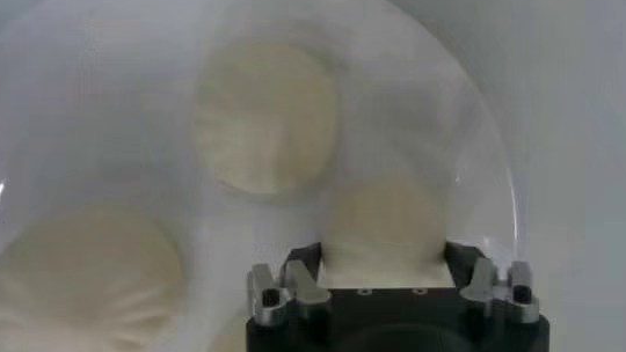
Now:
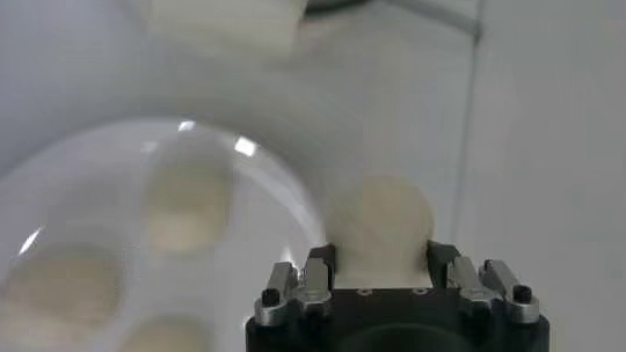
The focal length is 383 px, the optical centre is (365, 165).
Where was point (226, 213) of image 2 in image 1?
[336, 125]
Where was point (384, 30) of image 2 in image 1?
out of view
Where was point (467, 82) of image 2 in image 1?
out of view
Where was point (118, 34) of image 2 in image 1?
out of view
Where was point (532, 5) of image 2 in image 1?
out of view
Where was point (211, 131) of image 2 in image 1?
out of view
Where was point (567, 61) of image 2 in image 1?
out of view
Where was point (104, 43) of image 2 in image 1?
out of view
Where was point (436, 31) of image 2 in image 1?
out of view
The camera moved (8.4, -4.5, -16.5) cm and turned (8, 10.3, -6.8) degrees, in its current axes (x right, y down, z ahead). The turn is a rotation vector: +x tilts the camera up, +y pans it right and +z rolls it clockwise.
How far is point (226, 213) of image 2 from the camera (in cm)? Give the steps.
Same point in image 1: (336, 125)
Lens distortion: small
With the camera's turn undone = (336, 125) rotated by (-8, -10.3, 6.8) degrees = (267, 171)
Shift in y = 171 - 213 = -42 px
Pixels from centre = 171 - 165 = 6 px
Depth = (focal length * move down - pixels from centre * move ahead) / shift = (383 * (-4.5) - 6 * (-16.5)) / (-42) = (-1723.5 - (-99)) / (-42) = -1624.5 / (-42) = 38.7 cm
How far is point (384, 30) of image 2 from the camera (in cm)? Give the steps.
Same point in image 1: out of view, so can't triangulate
Depth by eye: about 48.2 cm
